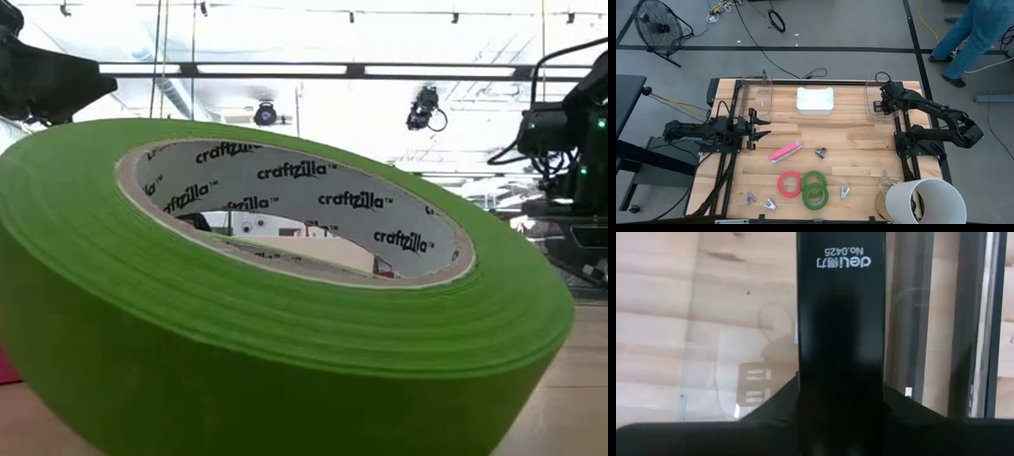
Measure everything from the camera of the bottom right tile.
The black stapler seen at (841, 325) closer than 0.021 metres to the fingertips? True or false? false
